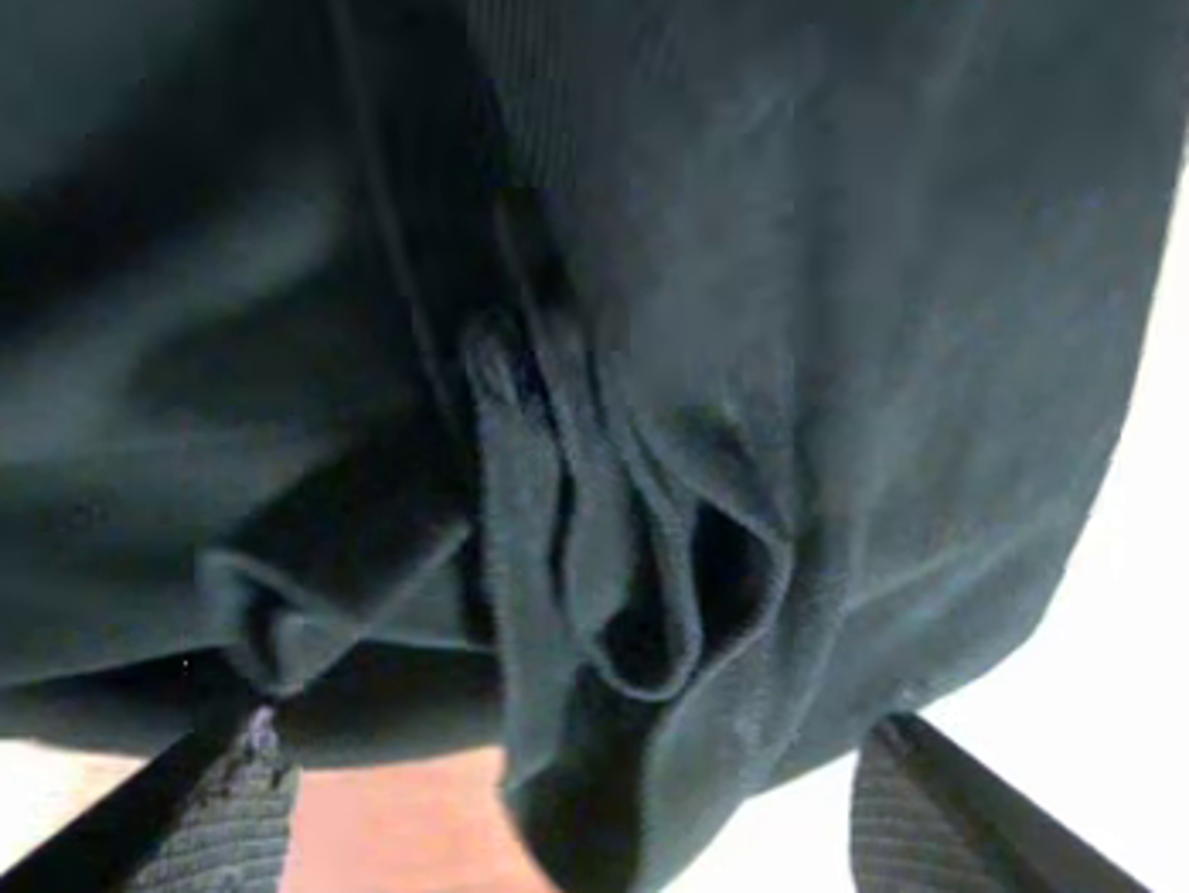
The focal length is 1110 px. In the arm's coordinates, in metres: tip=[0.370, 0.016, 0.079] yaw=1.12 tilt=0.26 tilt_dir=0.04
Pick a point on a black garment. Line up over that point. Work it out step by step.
Black garment: at (321, 223)
Spot straight below the gripper: (501, 280)
Gap right in the picture ≈ -0.025 m
Gap up in the picture ≈ 0.006 m
Picture right, in the arm's axes = (cos(yaw), sin(yaw)) = (cos(1.12), sin(1.12)) = (0.436, 0.900)
Picture up, in the arm's axes = (-sin(yaw), cos(yaw)) = (-0.900, 0.436)
Move = gap right · picture right + gap up · picture up = -0.025 · (0.436, 0.900) + 0.006 · (-0.900, 0.436) = (-0.016, -0.020) m
New position = tip + move = (0.370, 0.016) + (-0.016, -0.020) = (0.354, -0.004) m
Distance to move = √((-0.016)² + (-0.020)²) = 0.026 m
Lined up before the move (within 0.02 m)? 0.026 ≥ 0.02, so no
